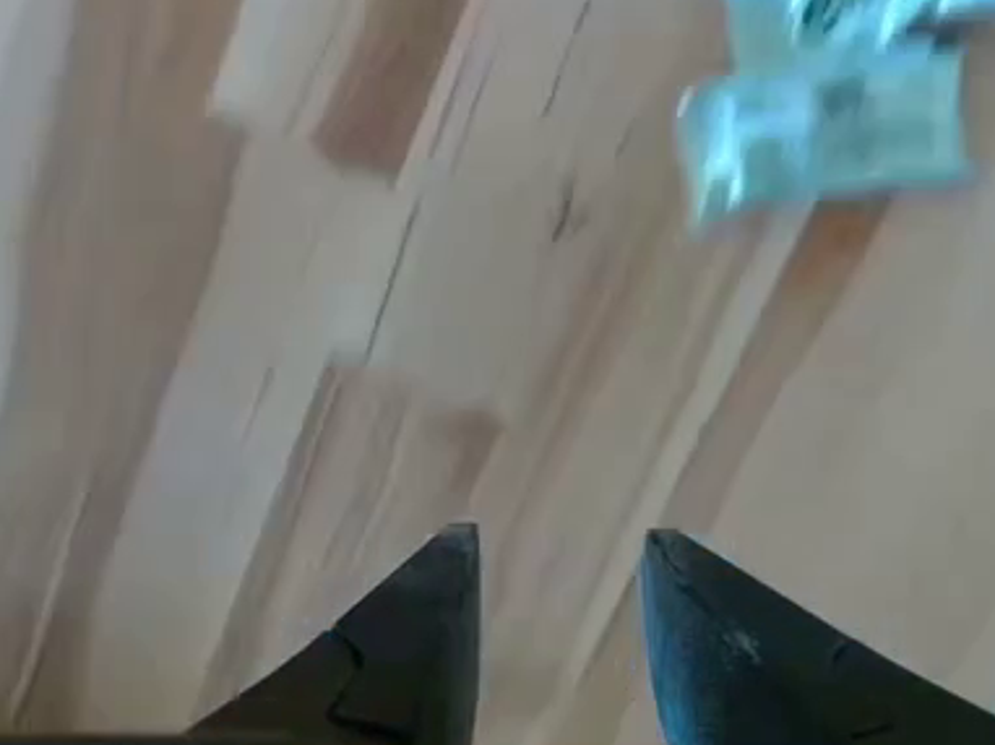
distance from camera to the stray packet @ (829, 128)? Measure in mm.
182 mm

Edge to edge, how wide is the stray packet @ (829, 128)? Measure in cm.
2.9 cm

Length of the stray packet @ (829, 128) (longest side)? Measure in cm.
6.1 cm

